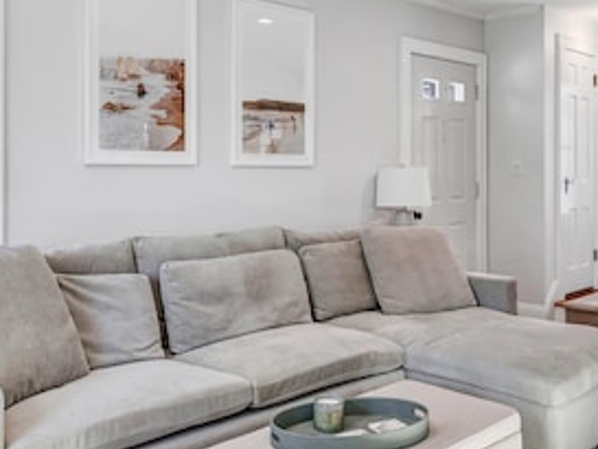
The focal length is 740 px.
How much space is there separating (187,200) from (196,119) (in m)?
0.43

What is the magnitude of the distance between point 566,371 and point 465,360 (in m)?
0.39

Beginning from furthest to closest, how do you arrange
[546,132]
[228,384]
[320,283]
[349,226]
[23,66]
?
[546,132]
[349,226]
[320,283]
[23,66]
[228,384]

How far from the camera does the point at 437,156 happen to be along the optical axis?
5555 millimetres

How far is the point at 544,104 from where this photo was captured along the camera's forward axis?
569 cm

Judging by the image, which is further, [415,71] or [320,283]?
[415,71]

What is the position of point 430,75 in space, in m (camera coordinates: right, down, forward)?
(0.95, -1.08, 5.48)

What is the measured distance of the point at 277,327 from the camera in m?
3.42

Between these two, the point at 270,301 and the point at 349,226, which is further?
the point at 349,226

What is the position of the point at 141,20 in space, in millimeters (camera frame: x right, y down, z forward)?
(-774, -989, 3590)

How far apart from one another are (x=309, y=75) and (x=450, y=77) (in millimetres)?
1593

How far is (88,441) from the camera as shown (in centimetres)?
213

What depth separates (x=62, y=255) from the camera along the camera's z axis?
293 centimetres

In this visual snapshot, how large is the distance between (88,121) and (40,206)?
463mm

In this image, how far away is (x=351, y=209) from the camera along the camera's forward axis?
16.0 feet

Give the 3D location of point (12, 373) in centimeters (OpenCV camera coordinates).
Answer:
(-93, 48, 232)

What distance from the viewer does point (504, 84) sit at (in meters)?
5.90

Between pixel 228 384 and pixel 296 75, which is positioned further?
pixel 296 75

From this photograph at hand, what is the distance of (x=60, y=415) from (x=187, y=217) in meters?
1.79

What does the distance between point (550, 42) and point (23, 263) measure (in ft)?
14.9

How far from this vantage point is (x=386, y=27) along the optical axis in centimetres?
507

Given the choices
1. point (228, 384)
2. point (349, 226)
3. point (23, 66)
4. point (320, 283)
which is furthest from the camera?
point (349, 226)

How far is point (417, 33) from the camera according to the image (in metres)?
5.31
